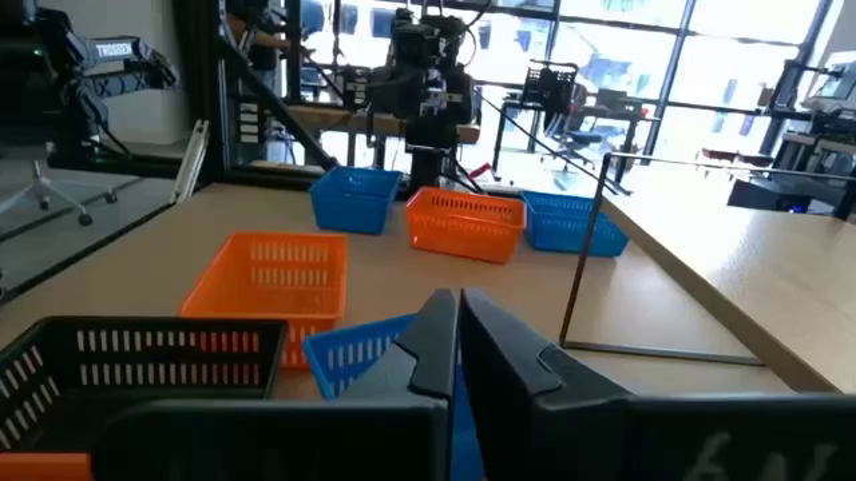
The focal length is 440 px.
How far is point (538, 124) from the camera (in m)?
2.75
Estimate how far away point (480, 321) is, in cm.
8.6
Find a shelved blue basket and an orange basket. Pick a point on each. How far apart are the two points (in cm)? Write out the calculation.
Shelved blue basket: pixel (343, 352), depth ≈ 31.9 cm
Orange basket: pixel (464, 225), depth ≈ 61.2 cm
Difference across the image ≈ 15.5 cm
Depth difference = 61.2 - 31.9 = 29.3 cm
Total distance = sqrt(difference across the image^2 + depth difference^2) = sqrt(15.5^2 + 29.3^2) = 33.1 cm
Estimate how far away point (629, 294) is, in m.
0.57
